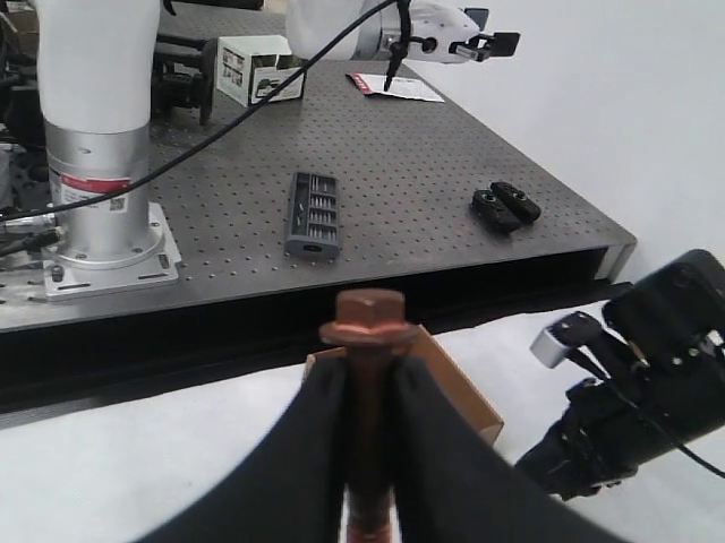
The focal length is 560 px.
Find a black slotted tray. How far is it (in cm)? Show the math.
Pixel: (314, 214)
Edges: (288, 214), (338, 219)
Span in the image = √((338 − 288)² + (219 − 214)²) = 50 px
Real span ≈ 6.4 cm
Depth = focal length × real span / span in the image = 560 × 6.4 / 50 = 71.7 cm
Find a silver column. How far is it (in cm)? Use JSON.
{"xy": [96, 136], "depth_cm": 50.9}
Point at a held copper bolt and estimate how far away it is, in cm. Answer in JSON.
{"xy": [363, 320], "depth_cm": 10.8}
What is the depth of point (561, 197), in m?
0.976
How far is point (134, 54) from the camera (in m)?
0.491
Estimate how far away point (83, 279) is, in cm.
55.9
